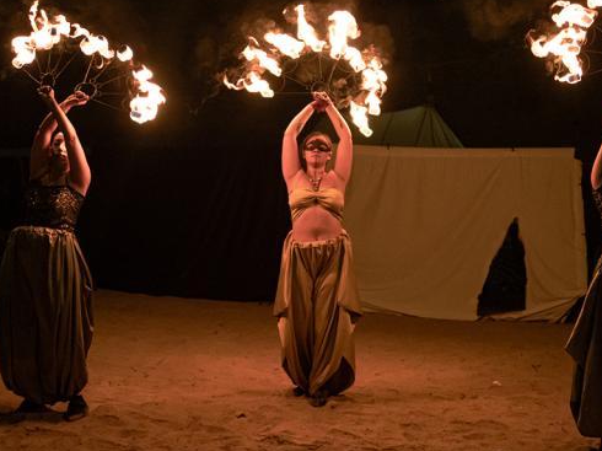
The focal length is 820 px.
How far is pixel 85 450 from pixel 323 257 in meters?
2.10

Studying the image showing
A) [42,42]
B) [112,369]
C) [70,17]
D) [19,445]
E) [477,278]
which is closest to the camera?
[19,445]

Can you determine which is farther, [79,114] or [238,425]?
[79,114]

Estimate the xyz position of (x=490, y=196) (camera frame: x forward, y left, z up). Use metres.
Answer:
(9.81, -2.29, 0.36)

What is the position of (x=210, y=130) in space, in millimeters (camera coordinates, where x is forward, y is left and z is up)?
(16798, 1849, 1940)

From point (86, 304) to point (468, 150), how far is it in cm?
597

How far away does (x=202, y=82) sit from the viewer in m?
16.3

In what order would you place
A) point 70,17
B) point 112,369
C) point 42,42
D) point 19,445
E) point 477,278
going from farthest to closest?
1. point 70,17
2. point 477,278
3. point 112,369
4. point 42,42
5. point 19,445

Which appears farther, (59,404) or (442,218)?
(442,218)

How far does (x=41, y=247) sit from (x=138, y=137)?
1050 cm

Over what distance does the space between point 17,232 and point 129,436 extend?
1.42 meters

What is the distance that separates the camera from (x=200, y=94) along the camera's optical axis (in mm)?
16328

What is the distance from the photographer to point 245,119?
1688cm

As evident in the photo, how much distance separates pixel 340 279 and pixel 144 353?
260cm

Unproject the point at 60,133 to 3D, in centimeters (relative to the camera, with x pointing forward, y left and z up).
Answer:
(519, 151, 58)

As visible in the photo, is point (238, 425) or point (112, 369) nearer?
point (238, 425)

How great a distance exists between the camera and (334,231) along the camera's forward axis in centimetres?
581

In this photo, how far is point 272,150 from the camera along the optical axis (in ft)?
35.3

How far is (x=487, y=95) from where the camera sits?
55.3 ft

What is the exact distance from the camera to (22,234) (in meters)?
5.00

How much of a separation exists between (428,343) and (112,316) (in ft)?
12.3

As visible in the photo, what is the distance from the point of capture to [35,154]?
5.03 metres

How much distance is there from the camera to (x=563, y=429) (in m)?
4.94
